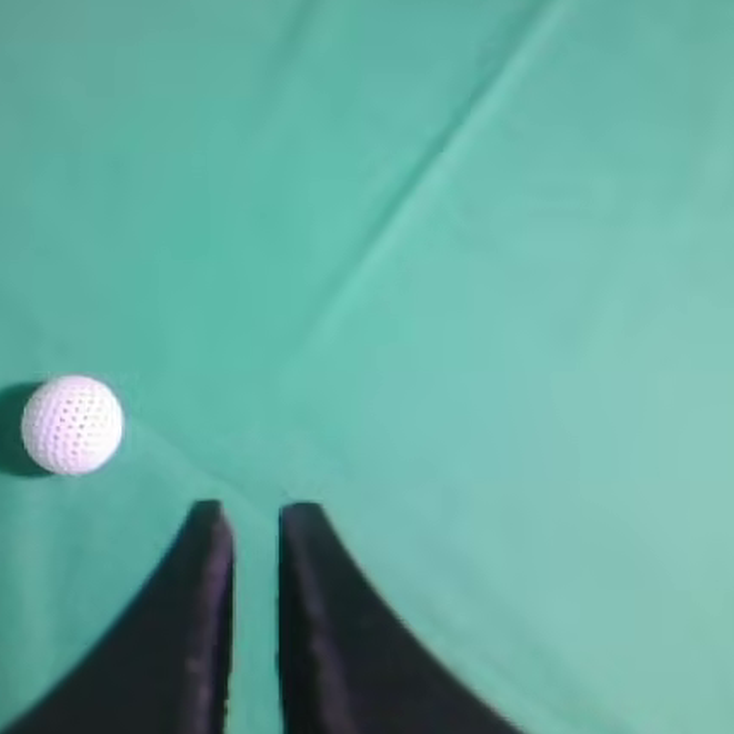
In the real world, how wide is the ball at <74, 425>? roughly 4.1 centimeters
